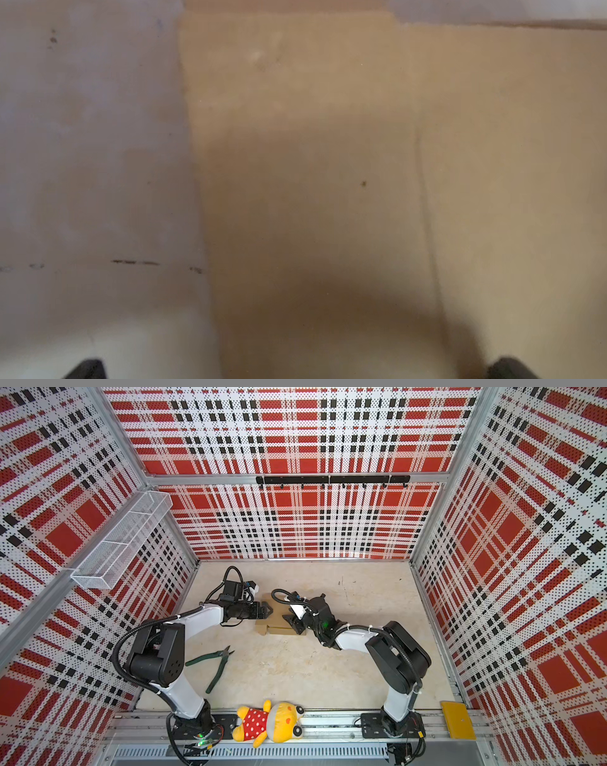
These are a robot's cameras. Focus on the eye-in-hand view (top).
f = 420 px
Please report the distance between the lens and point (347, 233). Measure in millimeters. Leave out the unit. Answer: 89
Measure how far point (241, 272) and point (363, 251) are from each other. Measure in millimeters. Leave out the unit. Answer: 26
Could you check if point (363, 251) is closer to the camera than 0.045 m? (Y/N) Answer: N
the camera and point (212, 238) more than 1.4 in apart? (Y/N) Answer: Y
